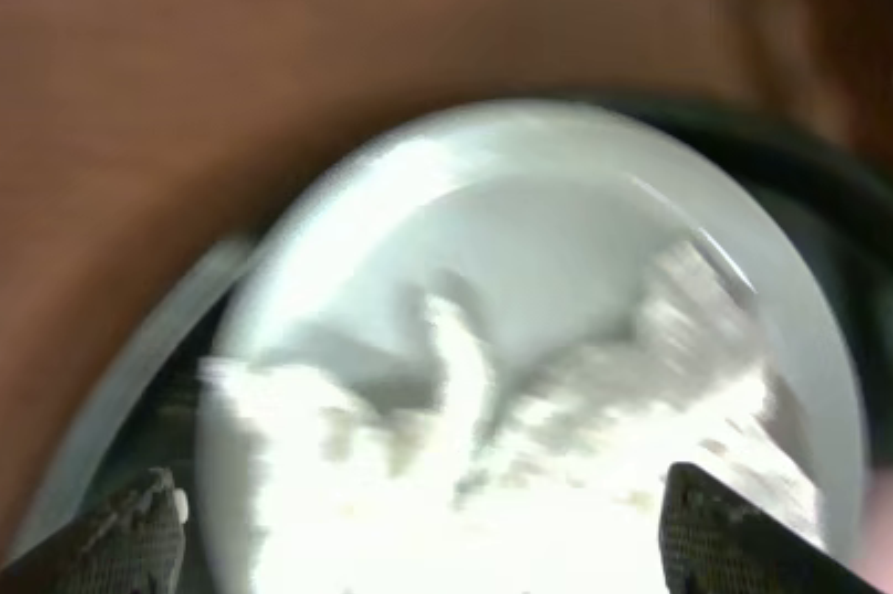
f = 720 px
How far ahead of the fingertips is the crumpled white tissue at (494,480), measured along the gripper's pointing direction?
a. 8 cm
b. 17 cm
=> a.
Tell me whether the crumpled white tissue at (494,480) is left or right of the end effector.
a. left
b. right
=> b.
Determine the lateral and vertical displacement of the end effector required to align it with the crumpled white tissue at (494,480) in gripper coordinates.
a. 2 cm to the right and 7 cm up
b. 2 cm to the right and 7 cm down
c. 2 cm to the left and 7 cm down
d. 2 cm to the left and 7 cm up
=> b.
